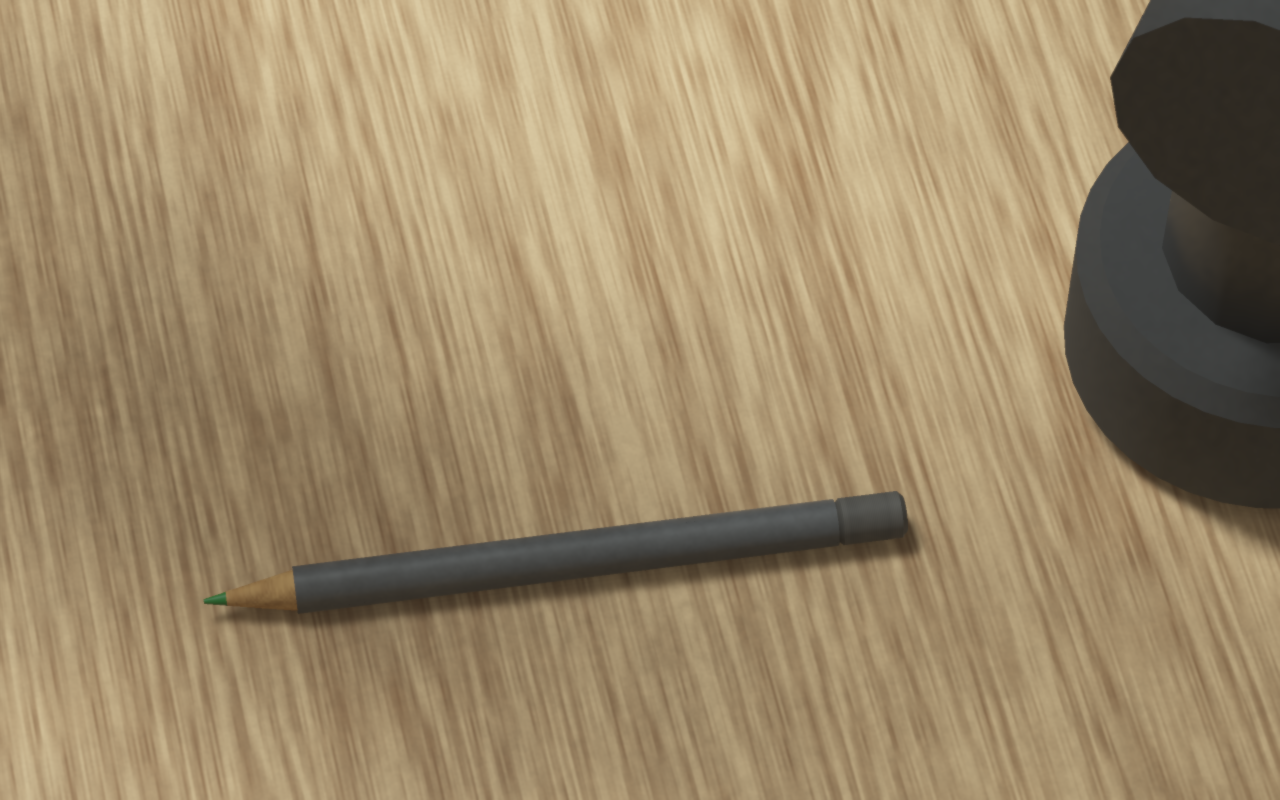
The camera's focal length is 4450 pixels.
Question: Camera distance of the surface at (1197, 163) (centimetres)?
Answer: 75.2 centimetres

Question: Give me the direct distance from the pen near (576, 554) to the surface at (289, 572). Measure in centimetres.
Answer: 5.2 centimetres

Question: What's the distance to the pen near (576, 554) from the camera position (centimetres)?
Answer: 80.6 centimetres

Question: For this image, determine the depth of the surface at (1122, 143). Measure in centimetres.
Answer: 86.8 centimetres

